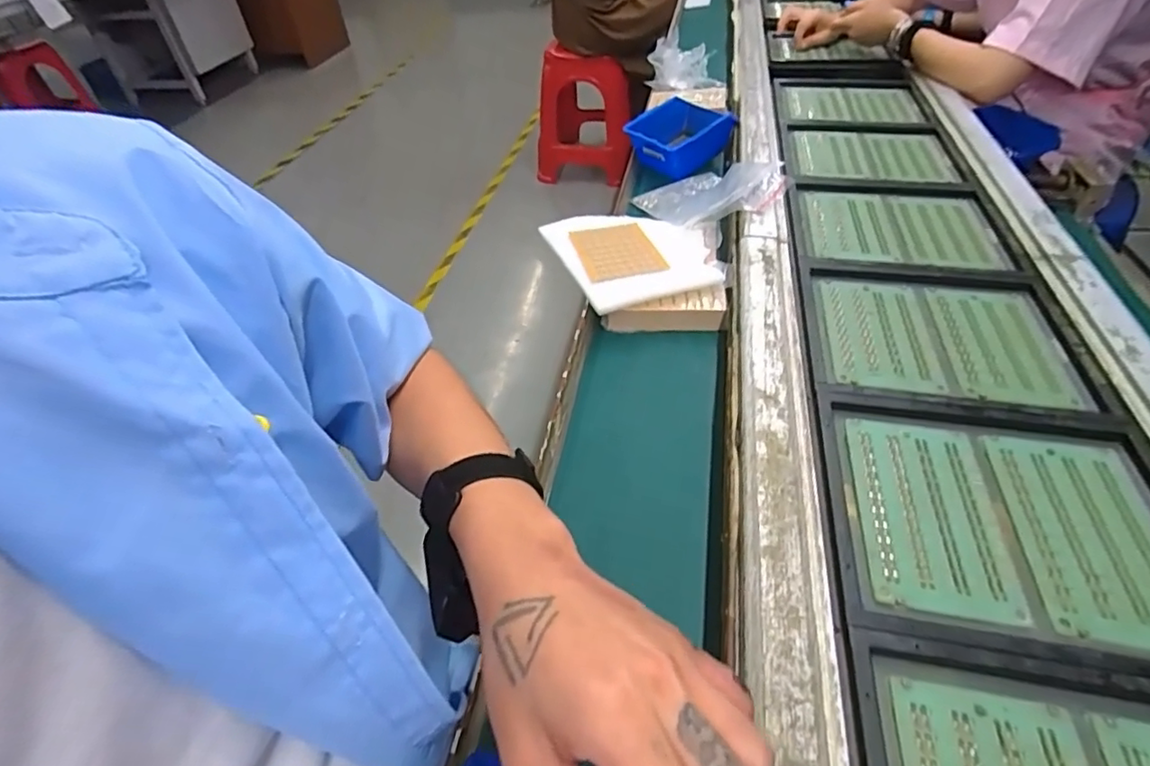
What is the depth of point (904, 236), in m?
0.633
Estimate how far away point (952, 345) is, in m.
0.507
